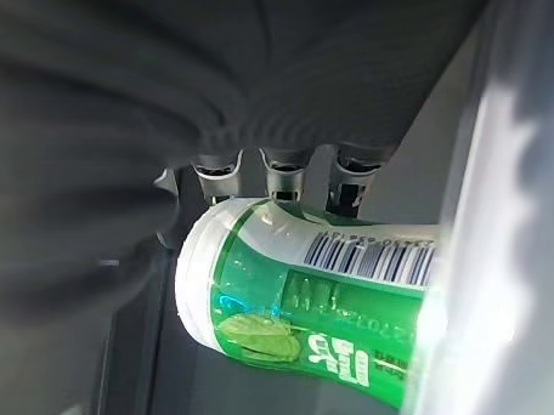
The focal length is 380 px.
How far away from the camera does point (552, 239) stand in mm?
88

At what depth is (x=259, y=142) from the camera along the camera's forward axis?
0.315 feet

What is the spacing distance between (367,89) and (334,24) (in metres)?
0.019

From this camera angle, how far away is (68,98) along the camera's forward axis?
0.056 metres

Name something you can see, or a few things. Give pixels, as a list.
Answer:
- green jar [311,307]

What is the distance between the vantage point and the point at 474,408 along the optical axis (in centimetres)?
9.2

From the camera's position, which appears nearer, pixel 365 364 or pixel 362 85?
pixel 362 85

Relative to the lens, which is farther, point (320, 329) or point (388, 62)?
point (320, 329)

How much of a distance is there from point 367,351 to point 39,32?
10.7 cm

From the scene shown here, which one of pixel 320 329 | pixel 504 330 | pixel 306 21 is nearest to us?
pixel 306 21

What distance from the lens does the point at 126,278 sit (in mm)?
79

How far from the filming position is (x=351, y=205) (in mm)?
170

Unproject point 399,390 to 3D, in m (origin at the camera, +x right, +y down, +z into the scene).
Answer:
(0.035, 0.053, 0.108)

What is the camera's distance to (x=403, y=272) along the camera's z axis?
11.5 cm

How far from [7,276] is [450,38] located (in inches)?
3.47

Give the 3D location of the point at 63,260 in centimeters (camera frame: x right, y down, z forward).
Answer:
(-3.8, 0.9, 6.5)

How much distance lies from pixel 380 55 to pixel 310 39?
0.015 m

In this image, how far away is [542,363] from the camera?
0.085 meters
